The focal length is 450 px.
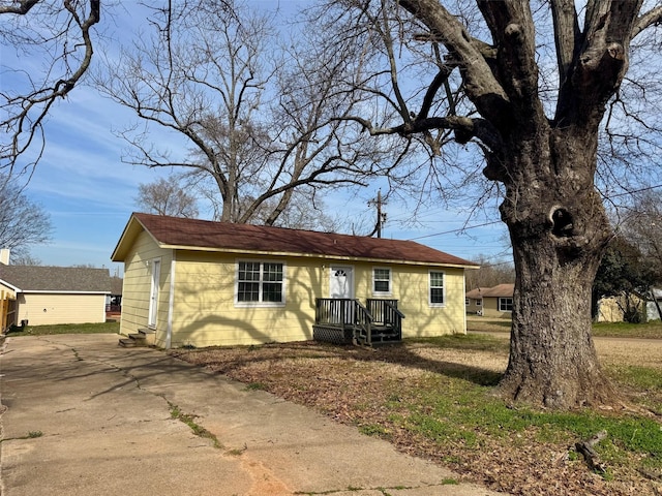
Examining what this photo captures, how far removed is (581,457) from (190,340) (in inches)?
381

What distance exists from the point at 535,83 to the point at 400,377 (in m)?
4.99

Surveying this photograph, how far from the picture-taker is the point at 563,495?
3.36 metres

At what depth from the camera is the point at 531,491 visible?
3.43 metres

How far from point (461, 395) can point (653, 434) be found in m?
2.27

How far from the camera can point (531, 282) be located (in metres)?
6.00

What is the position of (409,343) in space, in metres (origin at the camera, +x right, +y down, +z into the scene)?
(2.36, 2.89, 13.63)

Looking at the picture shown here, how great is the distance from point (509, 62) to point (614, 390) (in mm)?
4429

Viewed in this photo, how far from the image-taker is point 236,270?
1252 centimetres

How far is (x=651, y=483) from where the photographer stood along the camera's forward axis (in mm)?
3570

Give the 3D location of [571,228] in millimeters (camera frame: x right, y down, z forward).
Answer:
(3077, -245, 5770)

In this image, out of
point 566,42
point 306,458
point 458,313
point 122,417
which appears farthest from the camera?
point 458,313

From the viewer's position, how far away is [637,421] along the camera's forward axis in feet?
16.4

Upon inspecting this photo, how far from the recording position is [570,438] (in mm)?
4492

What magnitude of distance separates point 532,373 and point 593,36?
13.9 feet

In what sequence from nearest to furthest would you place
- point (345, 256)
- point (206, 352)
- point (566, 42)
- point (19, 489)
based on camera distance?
point (19, 489) → point (566, 42) → point (206, 352) → point (345, 256)

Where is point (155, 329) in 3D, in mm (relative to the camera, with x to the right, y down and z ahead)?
(-4794, 2220, 12328)

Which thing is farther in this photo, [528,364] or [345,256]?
[345,256]

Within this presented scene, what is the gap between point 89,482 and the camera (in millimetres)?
3428

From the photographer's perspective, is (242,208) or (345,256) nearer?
(345,256)

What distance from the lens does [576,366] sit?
569cm

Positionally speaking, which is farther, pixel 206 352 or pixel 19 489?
pixel 206 352

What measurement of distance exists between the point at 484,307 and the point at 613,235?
4445cm
